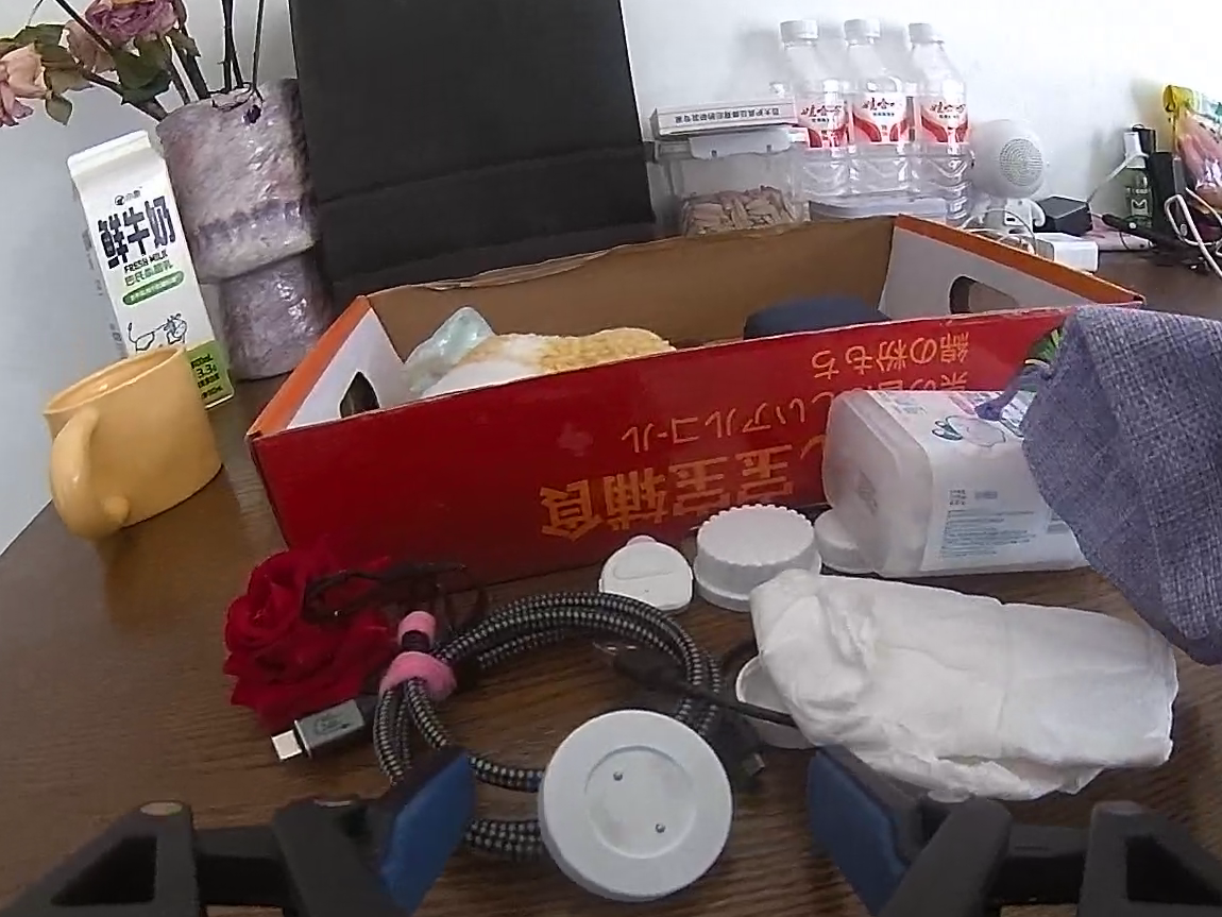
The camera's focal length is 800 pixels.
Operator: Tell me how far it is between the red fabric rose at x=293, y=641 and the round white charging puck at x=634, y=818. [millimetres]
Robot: Somewhere around 114 millimetres.
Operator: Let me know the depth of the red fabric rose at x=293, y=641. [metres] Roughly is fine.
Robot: It's roughly 0.21 metres from the lens.
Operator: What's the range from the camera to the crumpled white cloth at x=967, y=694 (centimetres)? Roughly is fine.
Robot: About 16 centimetres.
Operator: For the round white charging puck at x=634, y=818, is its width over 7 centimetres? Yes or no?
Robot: no
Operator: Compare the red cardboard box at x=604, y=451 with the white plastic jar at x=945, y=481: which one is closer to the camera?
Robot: Looks like the white plastic jar.
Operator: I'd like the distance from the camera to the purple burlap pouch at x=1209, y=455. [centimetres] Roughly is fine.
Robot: 14 centimetres.
